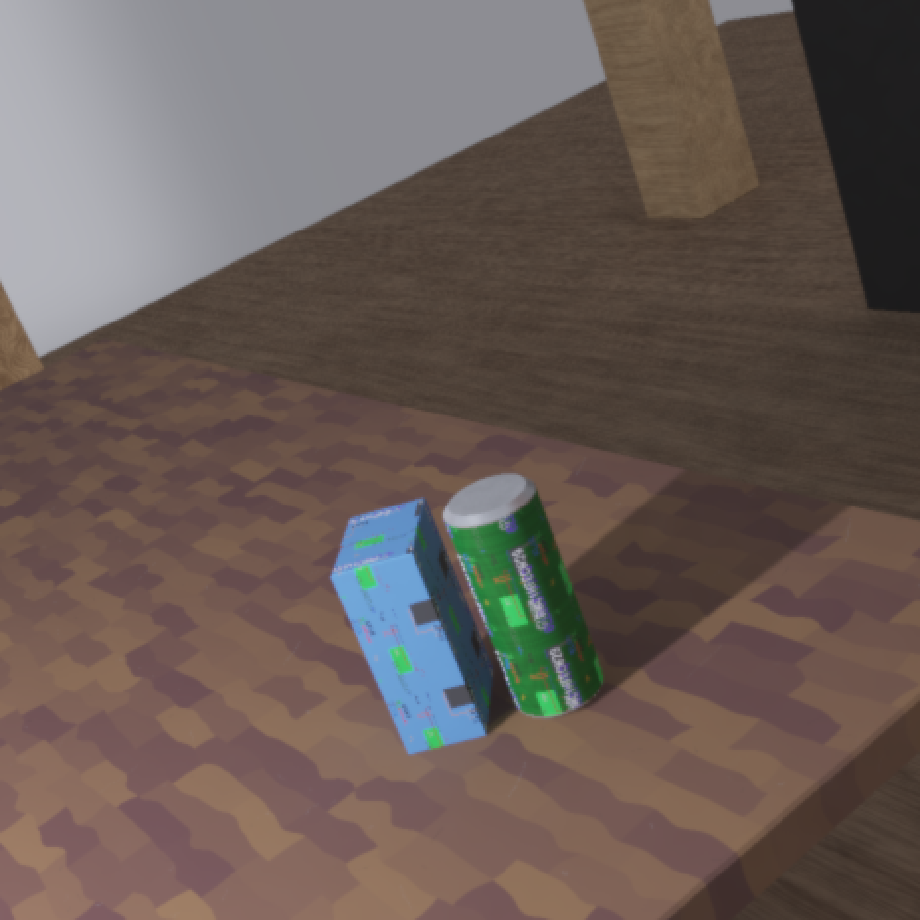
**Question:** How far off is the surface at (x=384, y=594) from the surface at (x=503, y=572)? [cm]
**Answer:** 7 centimetres.

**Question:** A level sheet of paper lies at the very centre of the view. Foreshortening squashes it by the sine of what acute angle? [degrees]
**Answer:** 22°.

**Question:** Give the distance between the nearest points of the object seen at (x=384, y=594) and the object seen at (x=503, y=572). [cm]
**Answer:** 2 centimetres.

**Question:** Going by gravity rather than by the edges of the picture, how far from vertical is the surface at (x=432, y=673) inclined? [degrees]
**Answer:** 0°.

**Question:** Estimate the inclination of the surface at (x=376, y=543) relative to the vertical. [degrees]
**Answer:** 90°.

